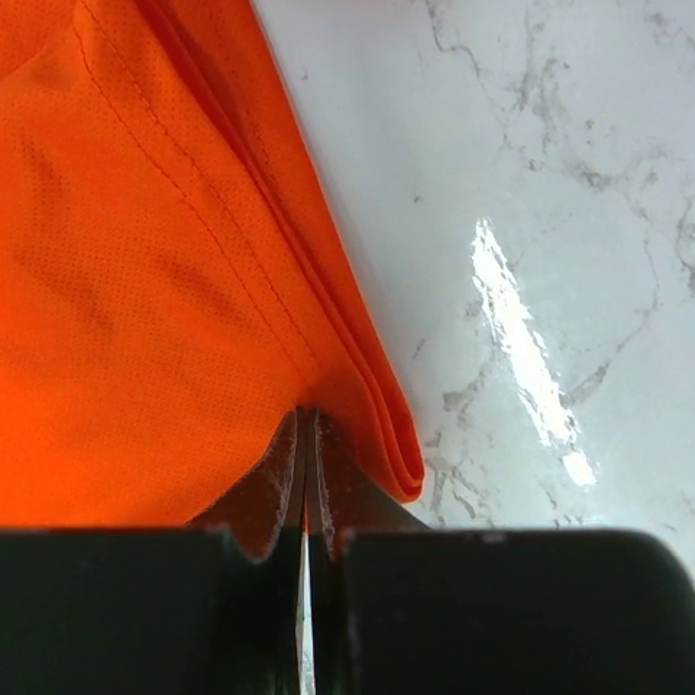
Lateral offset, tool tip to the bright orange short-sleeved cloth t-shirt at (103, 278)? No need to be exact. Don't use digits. Five centimetres left
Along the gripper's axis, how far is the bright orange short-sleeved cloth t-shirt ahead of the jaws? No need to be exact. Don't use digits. Three centimetres
